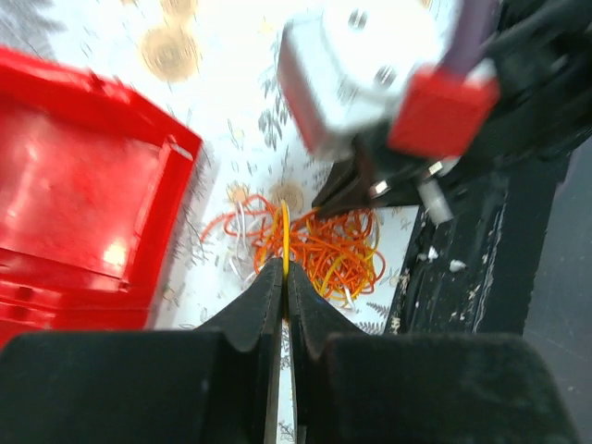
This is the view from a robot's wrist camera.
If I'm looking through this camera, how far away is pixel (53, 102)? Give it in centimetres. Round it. Depth: 22 cm.
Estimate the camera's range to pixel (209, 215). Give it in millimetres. It's about 275 mm away.
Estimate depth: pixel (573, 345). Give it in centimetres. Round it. It's roughly 36 cm from the lens.
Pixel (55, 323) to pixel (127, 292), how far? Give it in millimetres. It comes to 42 mm.
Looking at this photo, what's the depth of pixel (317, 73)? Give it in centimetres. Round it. Maybe 10 cm.
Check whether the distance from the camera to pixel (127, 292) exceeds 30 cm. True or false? false
